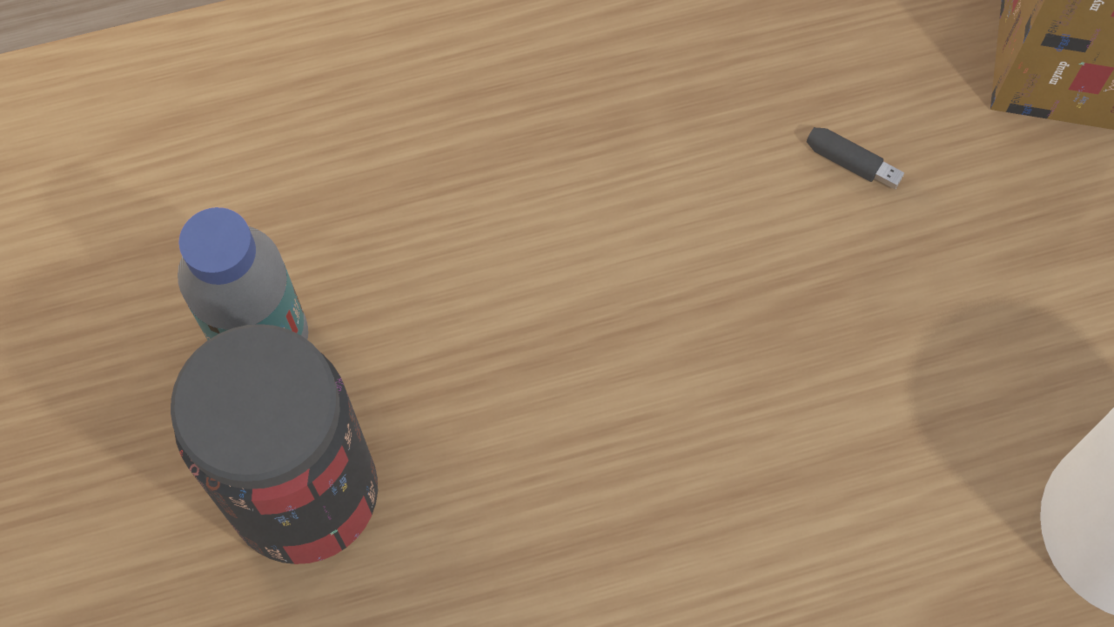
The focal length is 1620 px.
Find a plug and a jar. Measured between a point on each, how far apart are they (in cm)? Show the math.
Plug: pixel (853, 157), depth ≈ 80.1 cm
Jar: pixel (275, 442), depth ≈ 62.0 cm
Difference in the image plane ≈ 28.5 cm
Depth difference = 80.1 - 62.0 = 18.1 cm
Distance = sqrt(difference in the image plane^2 + depth difference^2) = sqrt(28.5^2 + 18.1^2) = 33.8 cm
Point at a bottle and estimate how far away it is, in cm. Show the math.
Position in the image: (235, 275)
Opposite edges: (186, 302), (283, 263)
Apparent size = sqrt((283 - 186)^2 + (302 - 263)^2) = 105 px
Actual size ≈ 4.5 cm
Distance = focal length * actual size / apparent size = 1620 * 4.5 / 105 = 69.4 cm
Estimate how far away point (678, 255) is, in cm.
79.5
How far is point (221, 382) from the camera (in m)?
0.629
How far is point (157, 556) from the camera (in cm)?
74.1
